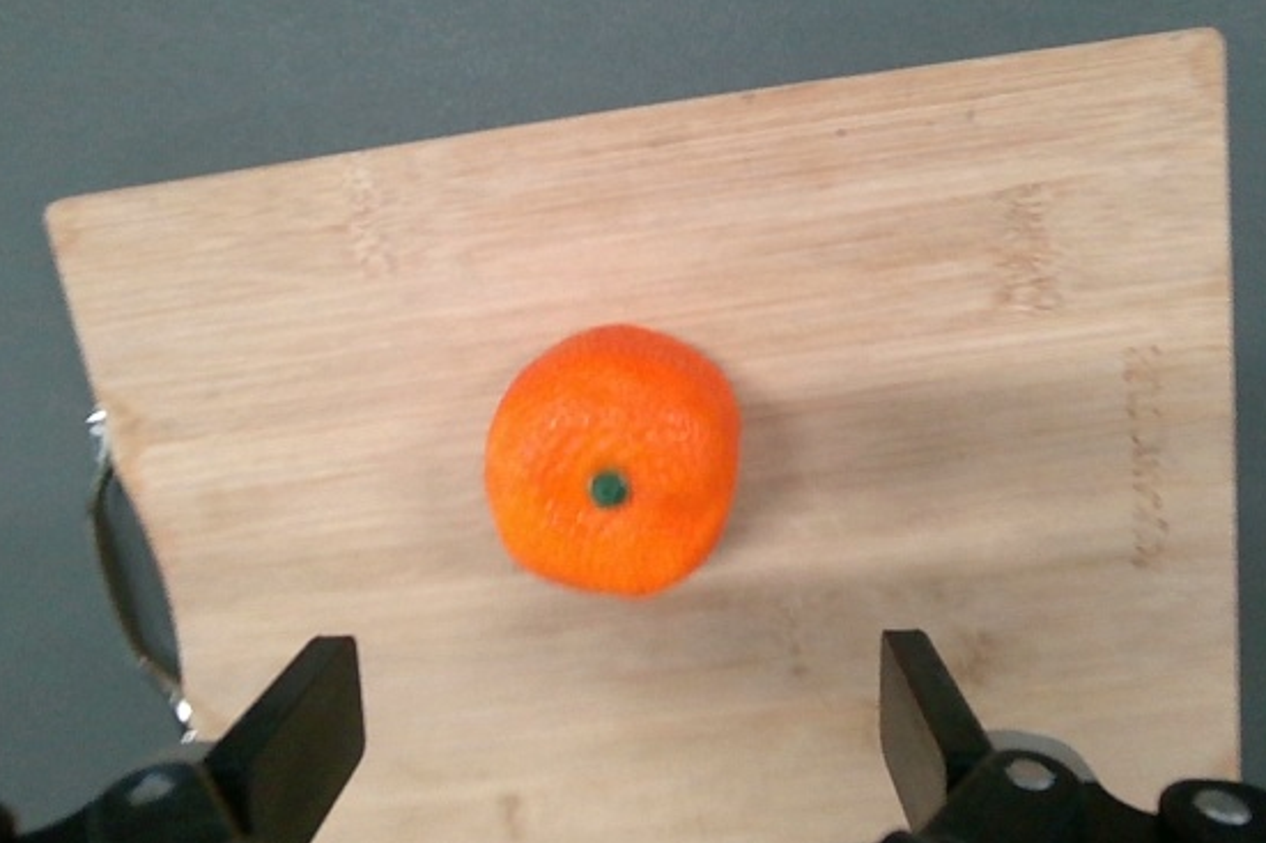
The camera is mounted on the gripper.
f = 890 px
true width of the orange at column 614, row 435 (cm): 6.0
measured distance the orange at column 614, row 435 to the board at column 952, row 274 (cm): 10.9
